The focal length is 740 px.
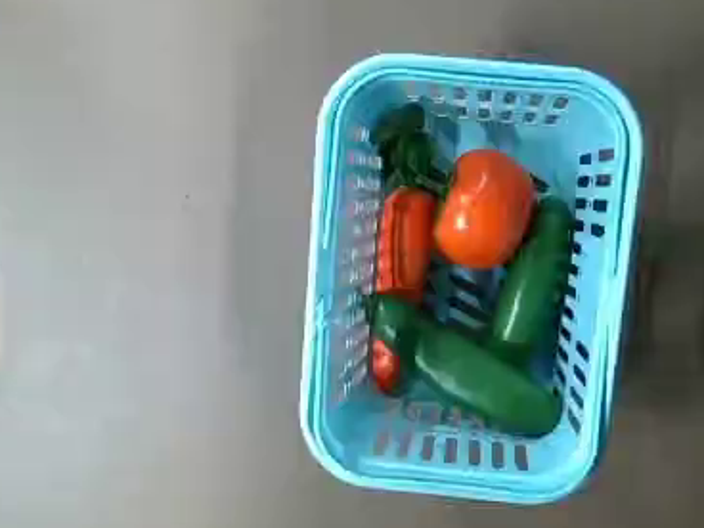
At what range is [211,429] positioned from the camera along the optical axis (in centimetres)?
66.2

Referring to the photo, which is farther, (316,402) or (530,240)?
(530,240)

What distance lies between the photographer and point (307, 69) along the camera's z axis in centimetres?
61.6

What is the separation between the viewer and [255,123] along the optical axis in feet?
2.06

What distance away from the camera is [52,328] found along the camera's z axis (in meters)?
0.68

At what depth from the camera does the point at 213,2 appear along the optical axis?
62.4cm

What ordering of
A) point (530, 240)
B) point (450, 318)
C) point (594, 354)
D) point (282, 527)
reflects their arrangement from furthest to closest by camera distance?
point (282, 527)
point (450, 318)
point (530, 240)
point (594, 354)

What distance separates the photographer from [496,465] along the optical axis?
0.50 m

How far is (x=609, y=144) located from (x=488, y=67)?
0.312ft

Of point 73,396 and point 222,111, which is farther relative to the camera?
point 73,396

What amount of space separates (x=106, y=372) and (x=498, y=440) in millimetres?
352

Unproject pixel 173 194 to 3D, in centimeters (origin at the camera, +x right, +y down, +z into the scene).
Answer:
(-14.7, -5.7, 64.6)

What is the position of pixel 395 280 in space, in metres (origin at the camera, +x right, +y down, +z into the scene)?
(0.034, 0.013, 0.580)

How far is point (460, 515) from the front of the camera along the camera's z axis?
62.9cm

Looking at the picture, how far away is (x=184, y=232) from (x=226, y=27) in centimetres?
17.0

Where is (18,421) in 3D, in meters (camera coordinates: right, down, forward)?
(-0.295, 0.142, 0.692)

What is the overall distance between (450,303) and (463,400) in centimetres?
10.0

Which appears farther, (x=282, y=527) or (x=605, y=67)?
(x=282, y=527)

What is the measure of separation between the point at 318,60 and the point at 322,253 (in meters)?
0.21

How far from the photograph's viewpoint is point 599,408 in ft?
1.47

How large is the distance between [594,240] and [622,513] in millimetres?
266

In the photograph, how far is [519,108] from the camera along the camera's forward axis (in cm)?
52.2

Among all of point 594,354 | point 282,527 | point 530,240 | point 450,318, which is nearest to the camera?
point 594,354
